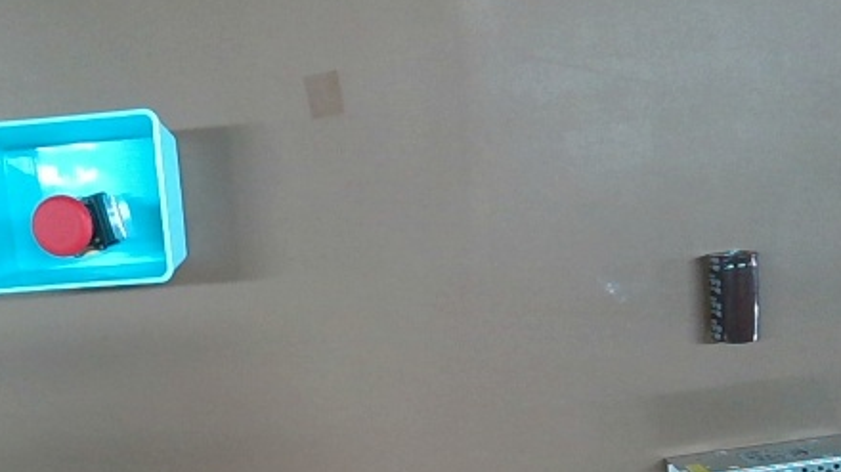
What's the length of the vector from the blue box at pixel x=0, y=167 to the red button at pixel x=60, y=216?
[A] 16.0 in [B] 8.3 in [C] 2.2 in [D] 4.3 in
D
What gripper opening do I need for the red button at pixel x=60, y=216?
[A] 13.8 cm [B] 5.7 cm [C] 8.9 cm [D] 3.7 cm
D
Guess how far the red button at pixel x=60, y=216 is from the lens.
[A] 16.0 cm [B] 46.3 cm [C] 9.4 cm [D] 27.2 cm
B
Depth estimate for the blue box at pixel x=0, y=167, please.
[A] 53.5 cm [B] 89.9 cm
A
